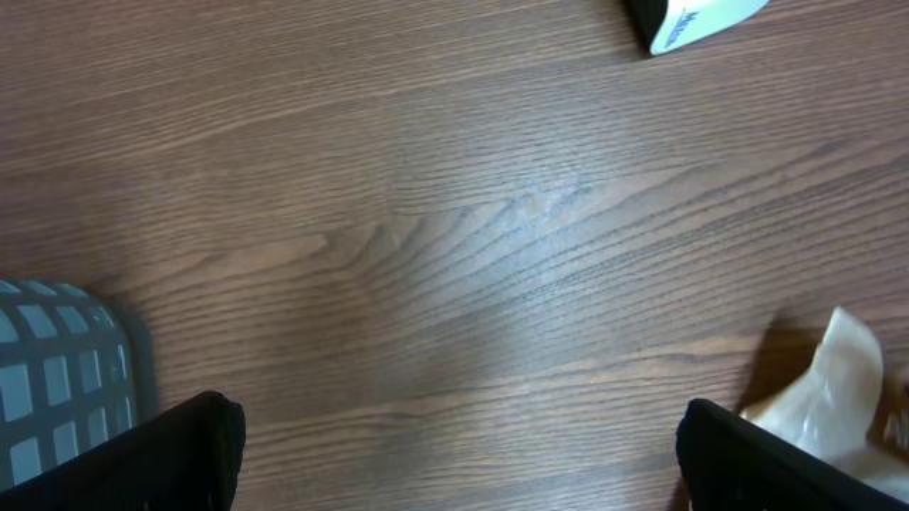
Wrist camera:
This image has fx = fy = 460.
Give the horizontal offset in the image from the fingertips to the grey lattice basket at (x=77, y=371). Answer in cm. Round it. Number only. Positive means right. -19
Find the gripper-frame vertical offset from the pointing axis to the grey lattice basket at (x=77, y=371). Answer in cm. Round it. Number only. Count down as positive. 8
